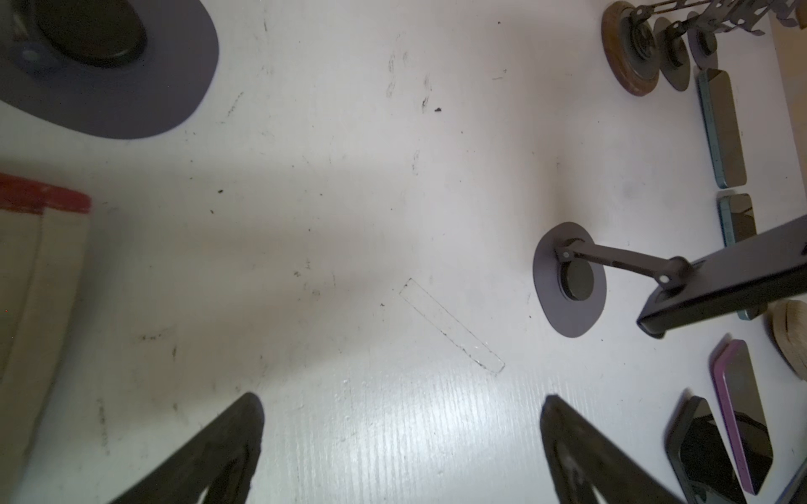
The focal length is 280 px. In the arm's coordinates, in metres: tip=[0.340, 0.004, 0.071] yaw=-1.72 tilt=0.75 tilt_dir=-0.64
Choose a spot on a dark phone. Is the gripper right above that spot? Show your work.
Dark phone: pixel (696, 448)
Spot straight below the gripper: (351, 373)
Gap right in the picture ≈ 0.335 m
Gap up in the picture ≈ -0.093 m
Picture right, in the arm's axes = (cos(yaw), sin(yaw)) = (cos(-1.72), sin(-1.72)) = (-0.149, -0.989)
Picture up, in the arm's axes = (-sin(yaw), cos(yaw)) = (0.989, -0.149)
Move = gap right × picture right + gap up × picture up = 0.335 × (-0.149, -0.989) + (-0.093) × (0.989, -0.149) = (-0.142, -0.317) m
Target = tip + move = (0.340, 0.004) + (-0.142, -0.317) = (0.198, -0.313) m
Length of the move = √((-0.142)² + (-0.317)²) = 0.347 m
Lined up (within 0.02 m)? 0.347 ≥ 0.02, so no
